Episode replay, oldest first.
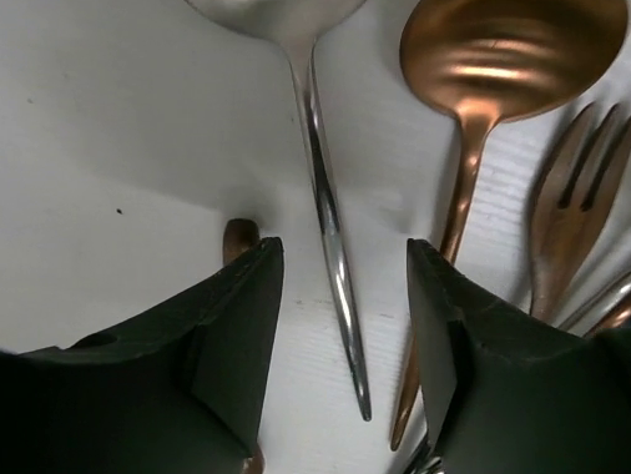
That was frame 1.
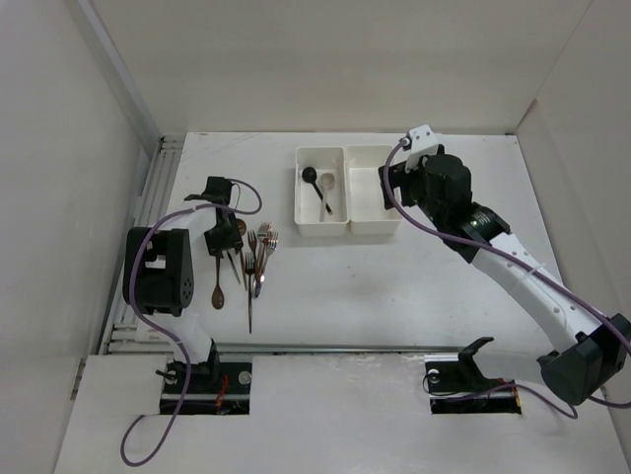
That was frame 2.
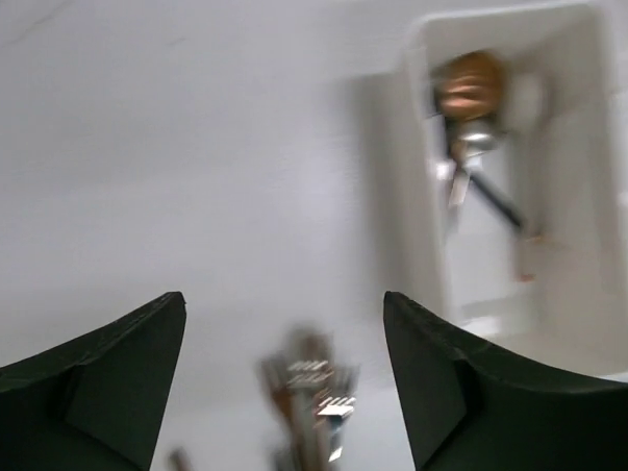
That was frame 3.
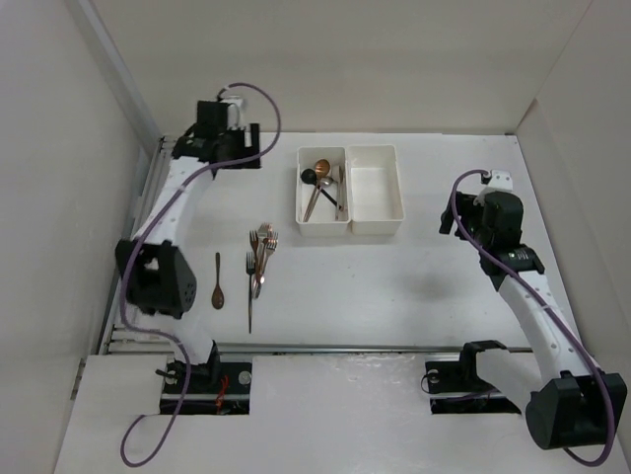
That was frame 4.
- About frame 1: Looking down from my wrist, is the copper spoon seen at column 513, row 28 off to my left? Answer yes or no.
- no
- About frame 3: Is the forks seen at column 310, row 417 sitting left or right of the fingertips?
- right
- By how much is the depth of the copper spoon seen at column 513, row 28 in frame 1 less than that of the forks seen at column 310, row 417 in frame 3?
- 25.4 cm
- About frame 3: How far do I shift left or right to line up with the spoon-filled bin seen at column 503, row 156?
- 19.1 cm to the right
